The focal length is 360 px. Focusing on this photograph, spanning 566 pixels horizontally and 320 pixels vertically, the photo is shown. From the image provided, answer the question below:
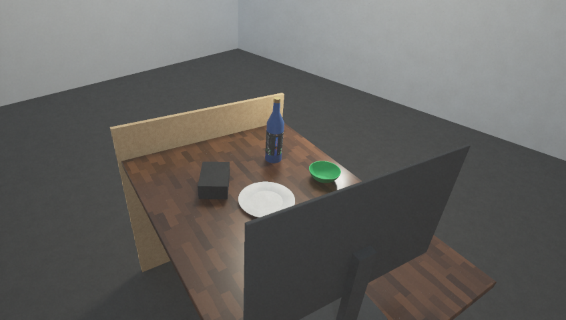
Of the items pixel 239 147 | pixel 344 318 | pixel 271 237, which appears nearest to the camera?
pixel 271 237

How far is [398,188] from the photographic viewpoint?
2.624ft

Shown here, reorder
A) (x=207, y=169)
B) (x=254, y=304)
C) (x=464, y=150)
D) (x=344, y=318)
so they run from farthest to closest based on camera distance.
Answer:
(x=207, y=169), (x=344, y=318), (x=464, y=150), (x=254, y=304)

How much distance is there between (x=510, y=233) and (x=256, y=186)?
6.429 ft

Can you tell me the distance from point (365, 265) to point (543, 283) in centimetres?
188.6

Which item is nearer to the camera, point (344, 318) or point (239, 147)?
point (344, 318)

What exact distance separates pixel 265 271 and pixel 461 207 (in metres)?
2.374

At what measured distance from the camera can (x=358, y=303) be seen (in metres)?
0.941

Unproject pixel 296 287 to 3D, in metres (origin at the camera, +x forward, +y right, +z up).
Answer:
(0.784, 0.030, -0.276)

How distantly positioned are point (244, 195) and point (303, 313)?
62.2cm

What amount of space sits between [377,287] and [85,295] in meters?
1.518

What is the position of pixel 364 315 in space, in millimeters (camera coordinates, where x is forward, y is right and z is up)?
(1010, 229, -434)

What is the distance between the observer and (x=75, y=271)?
1.949 m

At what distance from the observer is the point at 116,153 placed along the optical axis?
1.553 metres

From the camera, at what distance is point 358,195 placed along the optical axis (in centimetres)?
72.8

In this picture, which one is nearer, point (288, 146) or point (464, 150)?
point (464, 150)

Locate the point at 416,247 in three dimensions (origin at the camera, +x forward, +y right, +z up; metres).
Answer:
(1.025, 0.378, -0.249)

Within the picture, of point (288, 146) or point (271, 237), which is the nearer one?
point (271, 237)

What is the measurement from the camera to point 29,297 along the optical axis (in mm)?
1803

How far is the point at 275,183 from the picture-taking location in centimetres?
148.5

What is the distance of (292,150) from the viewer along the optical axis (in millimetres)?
1735

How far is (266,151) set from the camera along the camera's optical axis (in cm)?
161.6

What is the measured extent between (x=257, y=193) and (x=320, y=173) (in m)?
0.313
